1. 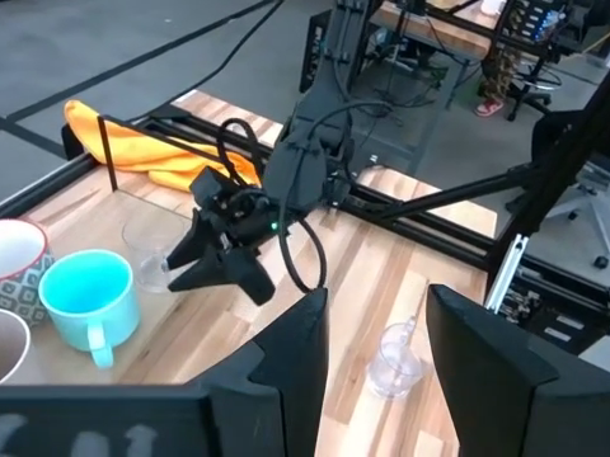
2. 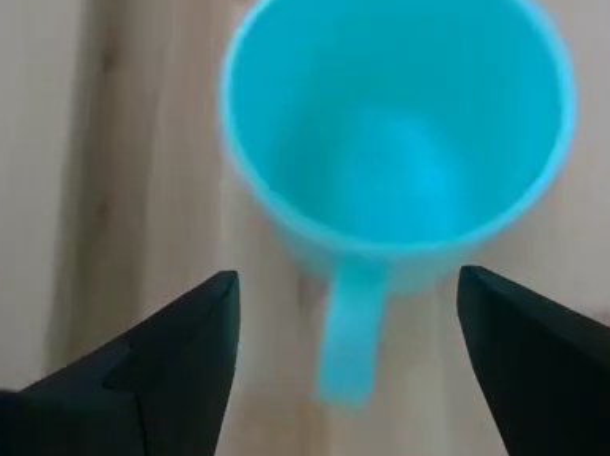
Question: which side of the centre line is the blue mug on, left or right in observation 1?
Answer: left

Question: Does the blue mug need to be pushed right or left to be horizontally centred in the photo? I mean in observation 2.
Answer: left

